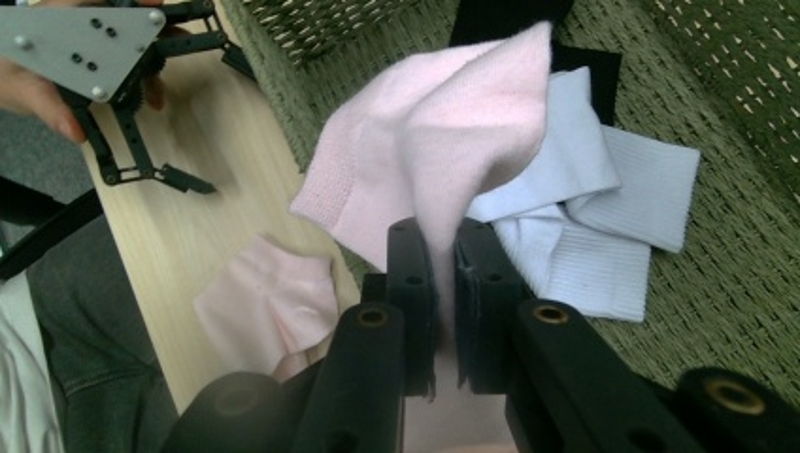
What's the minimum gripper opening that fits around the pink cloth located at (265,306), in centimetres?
9.8 centimeters

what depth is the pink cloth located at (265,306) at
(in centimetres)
29.6 centimeters

